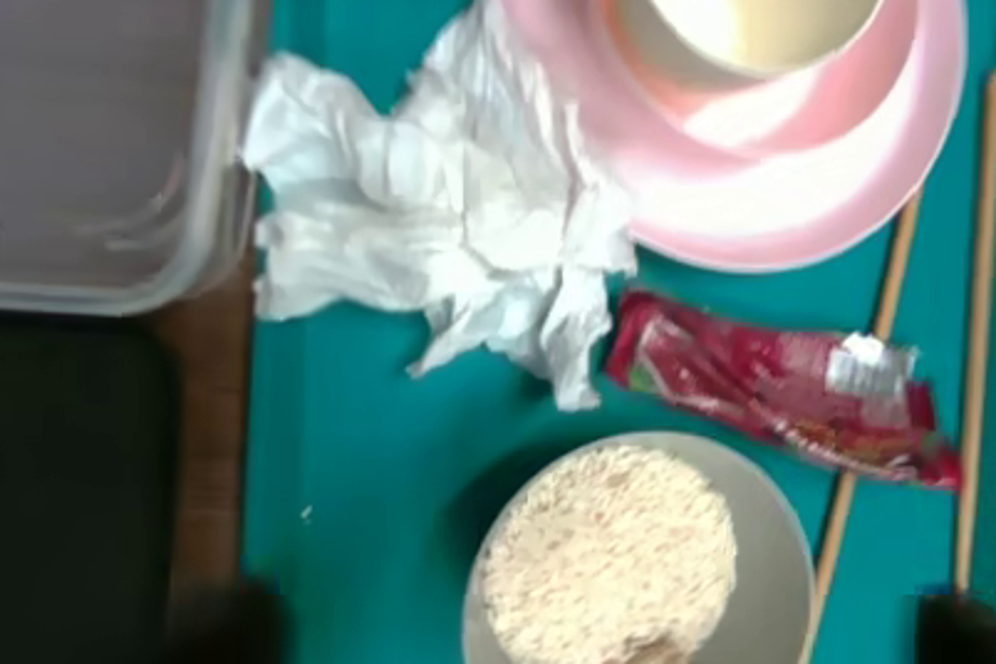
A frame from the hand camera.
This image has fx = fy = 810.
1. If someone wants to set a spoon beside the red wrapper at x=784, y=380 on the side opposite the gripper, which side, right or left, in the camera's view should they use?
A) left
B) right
B) right
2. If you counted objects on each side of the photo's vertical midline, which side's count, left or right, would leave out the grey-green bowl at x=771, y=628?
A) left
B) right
A) left
